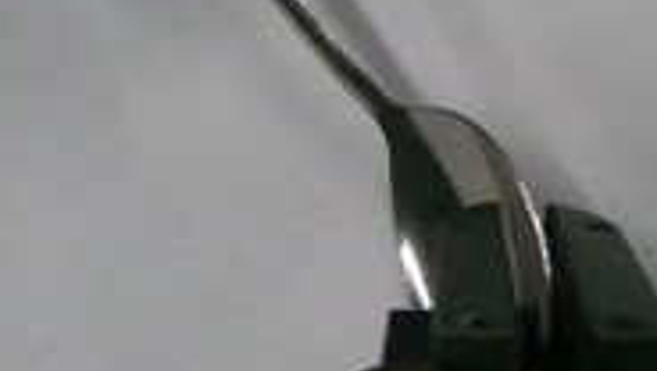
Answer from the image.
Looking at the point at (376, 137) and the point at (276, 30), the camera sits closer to the point at (376, 137).
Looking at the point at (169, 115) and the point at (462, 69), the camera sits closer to the point at (462, 69).
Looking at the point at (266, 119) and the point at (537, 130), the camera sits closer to the point at (537, 130).
